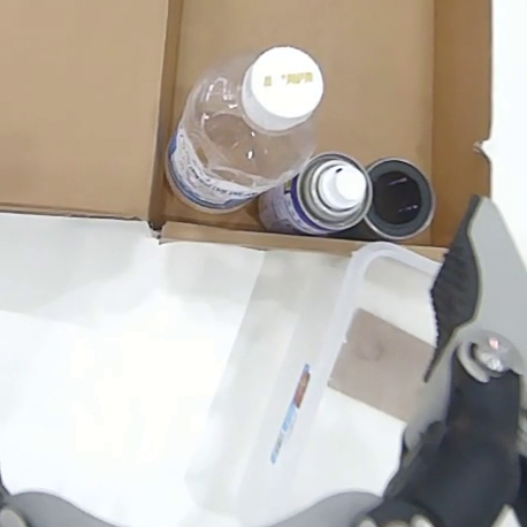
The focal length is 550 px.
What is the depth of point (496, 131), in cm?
43.6
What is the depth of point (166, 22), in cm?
33.7
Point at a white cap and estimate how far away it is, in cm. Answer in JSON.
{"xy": [279, 92], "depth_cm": 21.2}
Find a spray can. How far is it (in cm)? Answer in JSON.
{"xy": [325, 198], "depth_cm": 29.4}
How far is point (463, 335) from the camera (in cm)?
9.2
